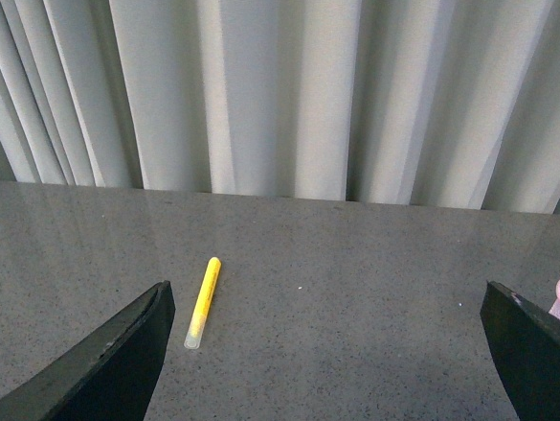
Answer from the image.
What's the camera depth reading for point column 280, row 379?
Roughly 36.0 cm
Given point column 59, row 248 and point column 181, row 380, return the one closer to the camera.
Point column 181, row 380
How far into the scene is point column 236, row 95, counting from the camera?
Roughly 58.1 cm
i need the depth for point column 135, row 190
Roughly 68.8 cm
